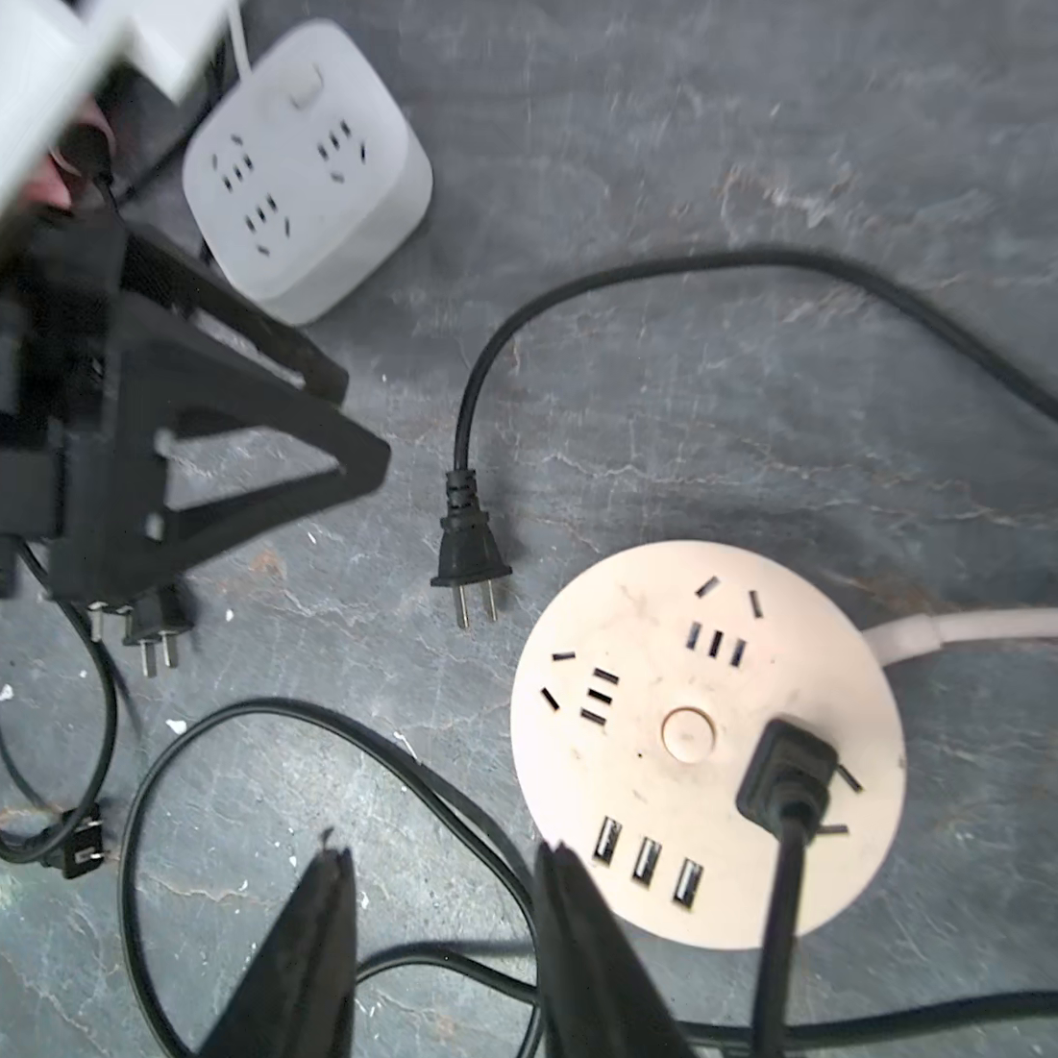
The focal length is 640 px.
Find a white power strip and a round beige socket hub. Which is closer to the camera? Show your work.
White power strip: at (306, 168), depth ≈ 26.8 cm
Round beige socket hub: at (690, 645), depth ≈ 19.3 cm
Depths: 19.3 < 26.8
Answer: round beige socket hub
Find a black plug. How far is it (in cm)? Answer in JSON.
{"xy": [473, 560], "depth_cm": 23.8}
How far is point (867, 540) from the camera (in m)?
0.204
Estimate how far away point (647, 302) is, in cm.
23.8
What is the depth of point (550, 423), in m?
0.247
